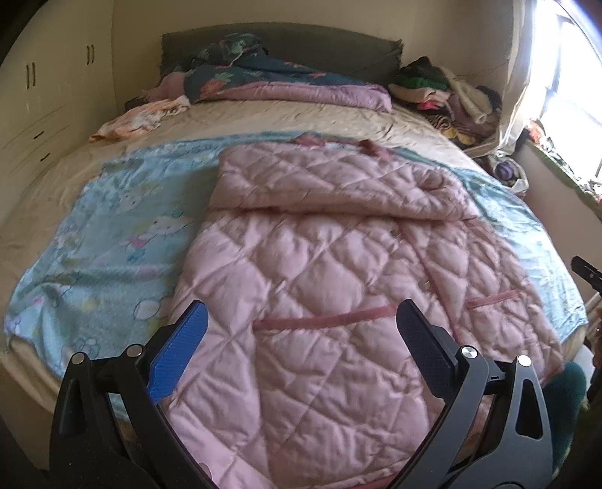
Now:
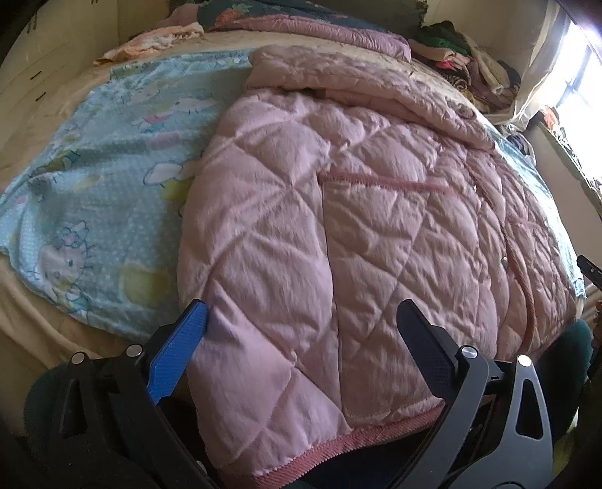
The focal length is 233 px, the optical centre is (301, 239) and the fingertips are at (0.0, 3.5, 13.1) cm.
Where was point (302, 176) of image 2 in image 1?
[240, 326]
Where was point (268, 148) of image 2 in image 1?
[215, 299]
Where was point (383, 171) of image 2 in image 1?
[314, 308]
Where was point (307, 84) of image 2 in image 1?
[259, 204]
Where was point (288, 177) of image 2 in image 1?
[229, 329]
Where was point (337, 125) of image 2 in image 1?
[278, 260]
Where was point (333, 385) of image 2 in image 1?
[263, 467]
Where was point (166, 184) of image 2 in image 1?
[149, 321]
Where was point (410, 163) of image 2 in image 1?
[343, 290]
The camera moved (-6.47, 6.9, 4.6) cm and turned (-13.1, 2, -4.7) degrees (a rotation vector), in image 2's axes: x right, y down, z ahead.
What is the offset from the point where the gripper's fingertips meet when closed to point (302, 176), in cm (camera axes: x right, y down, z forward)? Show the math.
Same point in image 1: (240, 326)
Lens distortion: too large to triangulate
Depth by eye: about 14.8 cm
Right of the camera = (x - centre x) * depth / focal length = (302 - 301) * 14.8 / 233 = 0.1 cm
Down from the camera = (y - centre y) * depth / focal length = (176 - 239) * 14.8 / 233 = -4.0 cm
Offset = (right, down, depth) - fingertips = (0.1, -4.0, 14.8) - (0.0, 3.5, 13.1) = (0.1, -7.5, 1.7) cm
If I closed now, would that point be between the fingertips? no
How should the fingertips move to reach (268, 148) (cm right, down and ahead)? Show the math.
Same point in image 1: (215, 299)
Lens distortion: too large to triangulate
Depth by eye: about 15.7 cm
Right of the camera: about -2.3 cm
Down from the camera: about -6.6 cm
Offset = (right, down, depth) - fingertips = (-2.3, -6.6, 15.7) - (0.0, 3.5, 13.1) = (-2.3, -10.1, 2.6) cm
If I closed now, would that point be between the fingertips? no
